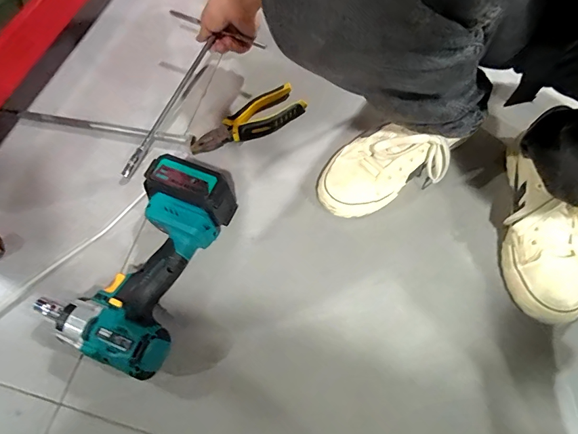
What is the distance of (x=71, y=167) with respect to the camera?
56.7cm

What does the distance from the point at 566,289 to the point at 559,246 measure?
4.9 cm

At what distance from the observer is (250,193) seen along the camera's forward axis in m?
0.54

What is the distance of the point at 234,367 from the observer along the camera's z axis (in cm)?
43.7

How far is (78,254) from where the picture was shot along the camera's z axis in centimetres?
49.4

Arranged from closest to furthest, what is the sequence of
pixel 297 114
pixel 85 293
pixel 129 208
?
1. pixel 85 293
2. pixel 129 208
3. pixel 297 114

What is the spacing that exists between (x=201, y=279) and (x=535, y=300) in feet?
1.29

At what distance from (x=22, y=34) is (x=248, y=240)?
0.44 metres

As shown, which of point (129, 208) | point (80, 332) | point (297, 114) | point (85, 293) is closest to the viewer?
point (80, 332)

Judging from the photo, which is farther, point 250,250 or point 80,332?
point 250,250

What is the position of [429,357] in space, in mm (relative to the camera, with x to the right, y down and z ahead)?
(162, 161, 438)

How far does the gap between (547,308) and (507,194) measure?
159 mm

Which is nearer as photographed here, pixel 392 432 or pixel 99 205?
pixel 392 432

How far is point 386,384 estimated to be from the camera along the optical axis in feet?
1.42

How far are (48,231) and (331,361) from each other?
0.41m

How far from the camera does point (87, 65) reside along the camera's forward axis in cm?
66.6

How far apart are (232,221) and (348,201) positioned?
0.16 m

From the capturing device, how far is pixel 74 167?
56.7 cm

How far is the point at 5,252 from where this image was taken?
49.5cm

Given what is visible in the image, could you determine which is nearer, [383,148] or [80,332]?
[80,332]

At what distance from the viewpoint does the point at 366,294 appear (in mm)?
473

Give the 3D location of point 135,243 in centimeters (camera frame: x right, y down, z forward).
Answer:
(-20.7, 3.5, 50.8)

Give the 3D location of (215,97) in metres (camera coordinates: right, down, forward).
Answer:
(-0.120, -0.196, 0.617)
